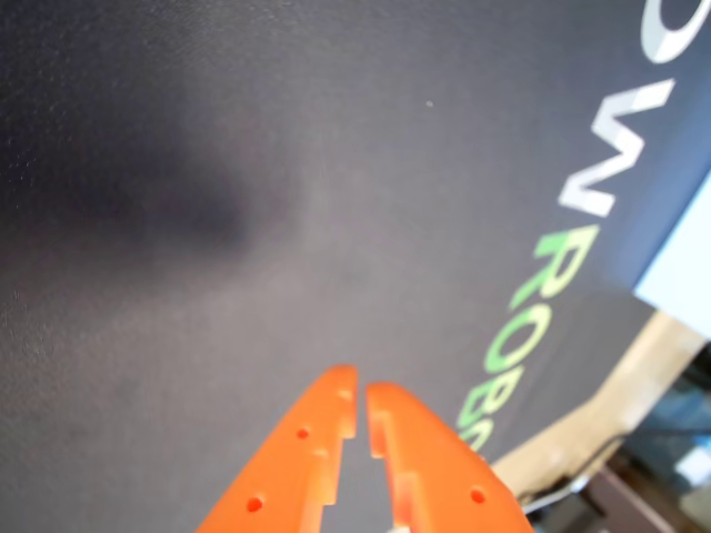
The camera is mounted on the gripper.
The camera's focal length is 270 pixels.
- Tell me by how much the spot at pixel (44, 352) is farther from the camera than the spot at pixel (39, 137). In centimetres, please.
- around 2.6 centimetres
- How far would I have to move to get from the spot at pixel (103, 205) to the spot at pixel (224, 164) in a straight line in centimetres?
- around 4.5 centimetres
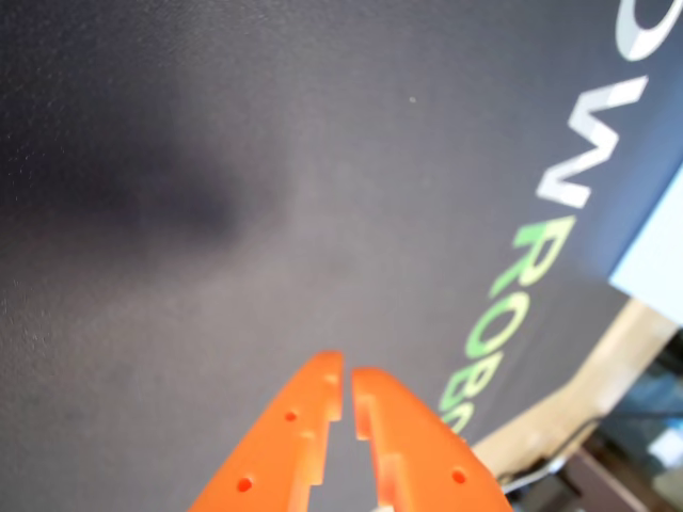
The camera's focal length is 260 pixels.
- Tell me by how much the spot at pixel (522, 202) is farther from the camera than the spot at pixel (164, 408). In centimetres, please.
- around 6.2 centimetres
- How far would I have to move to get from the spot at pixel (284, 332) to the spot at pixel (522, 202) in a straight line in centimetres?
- around 21.3 centimetres
